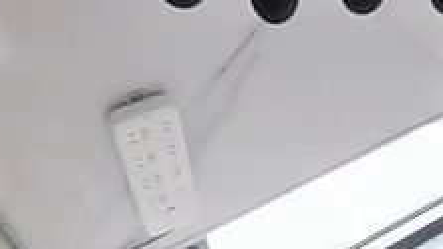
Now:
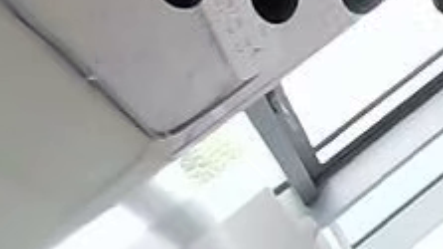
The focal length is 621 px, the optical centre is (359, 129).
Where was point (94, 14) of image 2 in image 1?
[9, 149]
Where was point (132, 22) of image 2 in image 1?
[47, 162]
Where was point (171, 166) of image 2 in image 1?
out of view
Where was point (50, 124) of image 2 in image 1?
out of view
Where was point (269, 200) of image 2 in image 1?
out of view
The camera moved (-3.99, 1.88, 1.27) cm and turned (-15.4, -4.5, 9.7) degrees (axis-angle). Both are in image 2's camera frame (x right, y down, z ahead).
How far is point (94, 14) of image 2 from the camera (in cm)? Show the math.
In image 1: (9, 149)
Lens distortion: small
Corrected for the turn = (9, 149) rotated by (15.4, 4.5, -9.7) degrees = (60, 37)
Shift in x = 60 - 94 = -34 px
Pixels from centre = 60 - 359 = -299 px
Depth = (focal length * move right - pixels from centre * move ahead) / shift = (621 * (-3.99) - (-299) * 1.27) / (-34) = (-2477.79 - (-379.73)) / (-34) = -2098.06 / (-34) = 61.7 cm
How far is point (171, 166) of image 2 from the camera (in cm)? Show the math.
In image 1: out of view, so can't triangulate
Depth ≈ 92.3 cm
